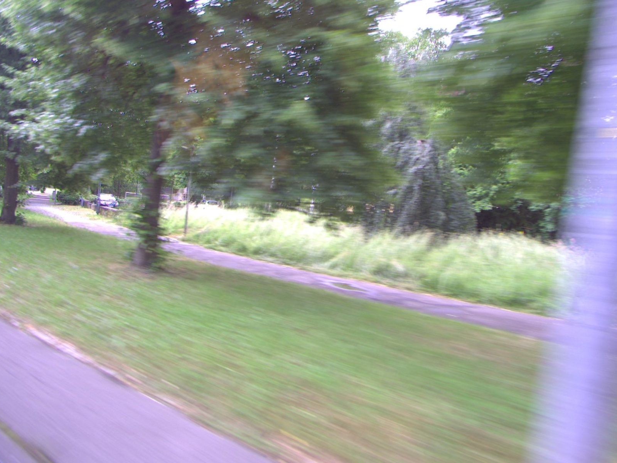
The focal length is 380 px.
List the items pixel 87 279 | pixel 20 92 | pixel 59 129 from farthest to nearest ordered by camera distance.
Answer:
pixel 20 92 → pixel 59 129 → pixel 87 279

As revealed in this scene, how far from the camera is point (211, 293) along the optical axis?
6.21 m

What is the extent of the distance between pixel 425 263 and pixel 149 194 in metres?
8.39

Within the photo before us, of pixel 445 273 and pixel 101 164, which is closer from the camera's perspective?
pixel 101 164

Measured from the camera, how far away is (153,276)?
7.24 metres

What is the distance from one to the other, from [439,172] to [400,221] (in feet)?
9.03

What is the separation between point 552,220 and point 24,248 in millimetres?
25438

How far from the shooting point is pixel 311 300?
21.3 ft

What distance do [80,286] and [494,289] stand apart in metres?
9.24

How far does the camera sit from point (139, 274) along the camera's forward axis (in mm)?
7249

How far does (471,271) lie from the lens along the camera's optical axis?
1126cm

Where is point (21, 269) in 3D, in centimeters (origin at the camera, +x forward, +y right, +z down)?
(659, -500, 63)

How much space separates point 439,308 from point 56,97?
8772mm

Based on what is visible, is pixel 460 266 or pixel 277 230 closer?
pixel 460 266

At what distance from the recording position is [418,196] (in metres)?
16.1

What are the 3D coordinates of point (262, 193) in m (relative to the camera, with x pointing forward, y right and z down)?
(5.44, -0.65, -0.51)

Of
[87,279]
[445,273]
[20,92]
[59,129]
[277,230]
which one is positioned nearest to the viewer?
[87,279]

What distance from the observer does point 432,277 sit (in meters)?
10.7

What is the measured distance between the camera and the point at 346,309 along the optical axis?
20.1 feet

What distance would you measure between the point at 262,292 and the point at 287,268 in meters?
5.26

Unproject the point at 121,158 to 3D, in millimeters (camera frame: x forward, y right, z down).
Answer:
(9762, -4776, -1791)

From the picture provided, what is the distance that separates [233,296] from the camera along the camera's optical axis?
6028 millimetres

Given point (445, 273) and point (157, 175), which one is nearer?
point (157, 175)
